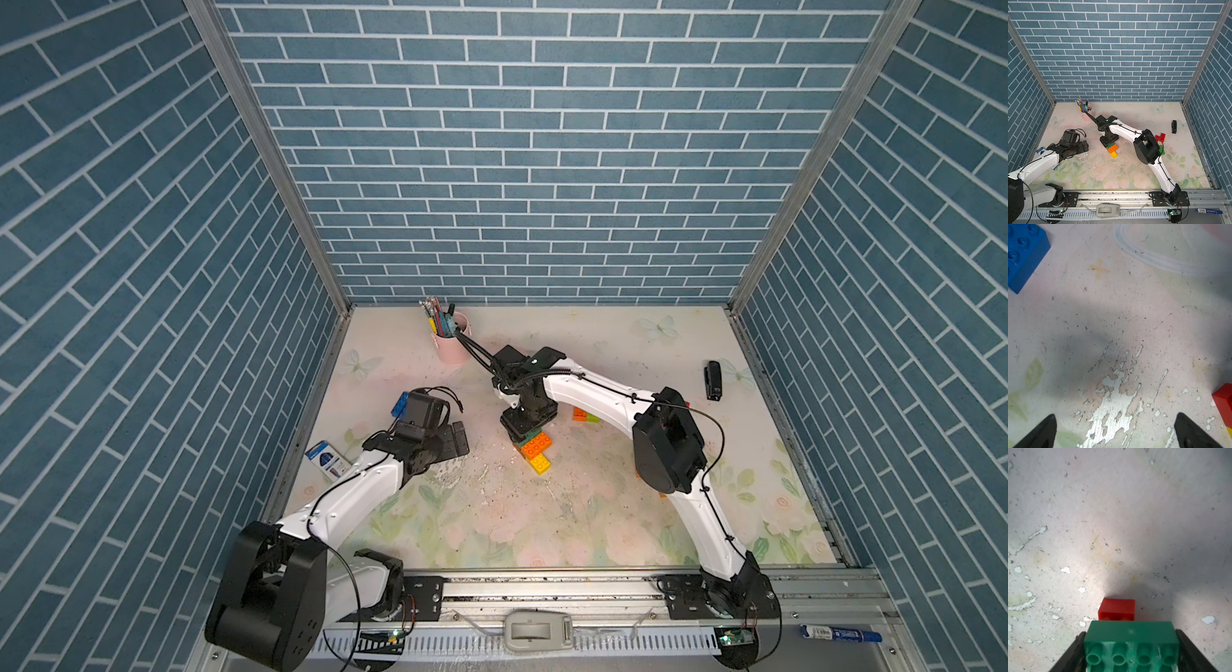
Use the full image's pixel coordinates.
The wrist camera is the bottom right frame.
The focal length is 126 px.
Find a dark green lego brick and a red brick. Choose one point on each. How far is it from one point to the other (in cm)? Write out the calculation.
Dark green lego brick: at (1131, 641), depth: about 7.6 cm
Red brick: at (1117, 609), depth: about 11.2 cm
Offset across the image: about 1.3 cm
Depth offset = 11.2 - 7.6 = 3.6 cm
Total distance = sqrt(offset across the image^2 + depth offset^2) = sqrt(1.3^2 + 3.6^2) = 3.8 cm
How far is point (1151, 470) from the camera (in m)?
0.092
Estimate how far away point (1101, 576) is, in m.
0.121
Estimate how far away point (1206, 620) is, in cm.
12.7
